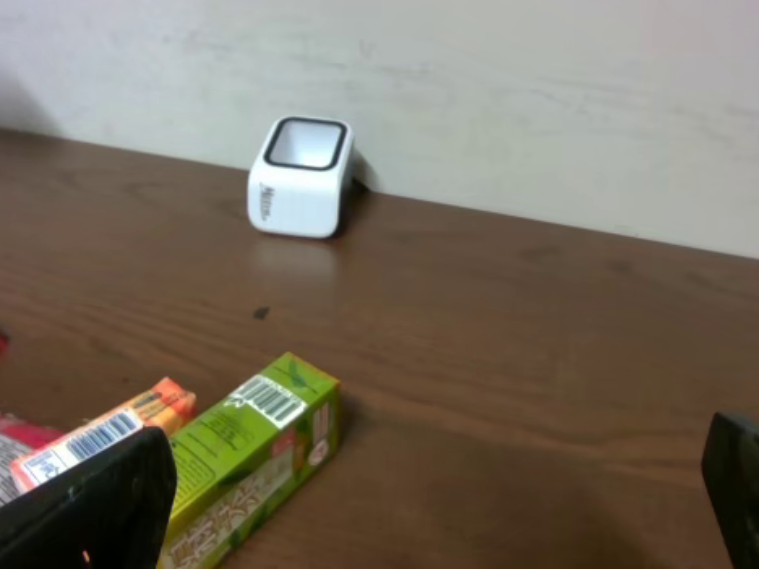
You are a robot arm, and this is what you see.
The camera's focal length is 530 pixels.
Question: Sideways bump of the barcode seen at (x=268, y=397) with the gripper: trailing edge is left or right, camera view?
(A) left
(B) right
Answer: B

Question: After a vertical cut through the gripper's center, which piece, right or left, should I keep to hold on to the barcode?
(A) left
(B) right
Answer: A

Question: If you covered the right half of this photo with your hand, would most of the orange packet seen at (x=161, y=407) still be visible?
(A) no
(B) yes
Answer: B

